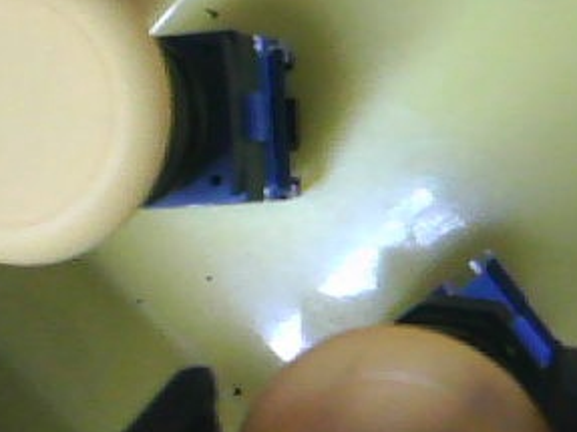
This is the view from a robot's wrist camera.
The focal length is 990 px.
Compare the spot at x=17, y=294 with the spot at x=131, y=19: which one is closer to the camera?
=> The spot at x=131, y=19.
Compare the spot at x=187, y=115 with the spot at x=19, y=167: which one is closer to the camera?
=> The spot at x=19, y=167.
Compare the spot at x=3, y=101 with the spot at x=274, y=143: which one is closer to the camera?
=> The spot at x=3, y=101.
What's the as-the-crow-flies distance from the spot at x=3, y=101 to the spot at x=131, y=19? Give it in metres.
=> 0.019 m.
